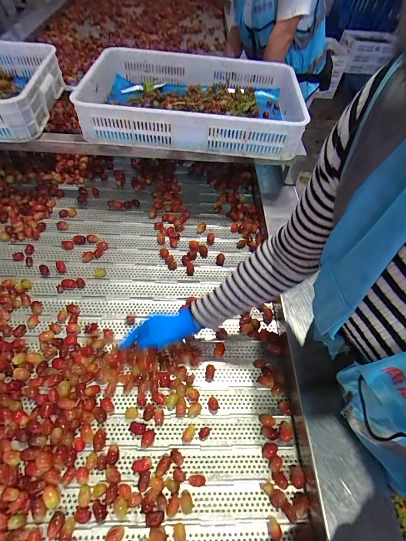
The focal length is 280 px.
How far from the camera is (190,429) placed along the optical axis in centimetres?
52.8

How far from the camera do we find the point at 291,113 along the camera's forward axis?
34.54 inches

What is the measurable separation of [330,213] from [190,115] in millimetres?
511

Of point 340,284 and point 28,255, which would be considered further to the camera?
point 28,255

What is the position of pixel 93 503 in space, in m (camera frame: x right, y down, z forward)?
(-0.179, 0.379, 0.463)

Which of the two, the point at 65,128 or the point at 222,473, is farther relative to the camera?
the point at 65,128

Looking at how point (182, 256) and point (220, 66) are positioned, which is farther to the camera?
point (220, 66)

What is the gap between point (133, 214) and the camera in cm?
87.3

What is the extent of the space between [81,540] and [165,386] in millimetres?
254

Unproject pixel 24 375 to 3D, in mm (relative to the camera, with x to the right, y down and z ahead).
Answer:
(-349, 206, 555)

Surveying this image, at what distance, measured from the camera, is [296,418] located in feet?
1.82

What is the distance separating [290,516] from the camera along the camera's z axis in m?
0.47

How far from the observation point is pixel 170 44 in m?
2.04

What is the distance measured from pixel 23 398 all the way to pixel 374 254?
0.63 meters

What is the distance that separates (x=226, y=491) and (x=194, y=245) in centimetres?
55.4

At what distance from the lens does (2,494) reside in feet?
1.46

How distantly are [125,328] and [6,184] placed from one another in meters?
0.64

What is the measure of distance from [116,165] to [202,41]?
1.70 metres

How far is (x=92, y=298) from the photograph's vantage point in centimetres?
68.7

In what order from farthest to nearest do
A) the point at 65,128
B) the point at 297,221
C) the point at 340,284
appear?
1. the point at 65,128
2. the point at 297,221
3. the point at 340,284

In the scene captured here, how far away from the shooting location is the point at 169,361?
23.60 inches

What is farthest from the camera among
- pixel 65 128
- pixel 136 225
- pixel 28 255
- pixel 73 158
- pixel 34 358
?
pixel 65 128

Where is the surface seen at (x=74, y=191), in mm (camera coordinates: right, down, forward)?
(-420, -258, 929)
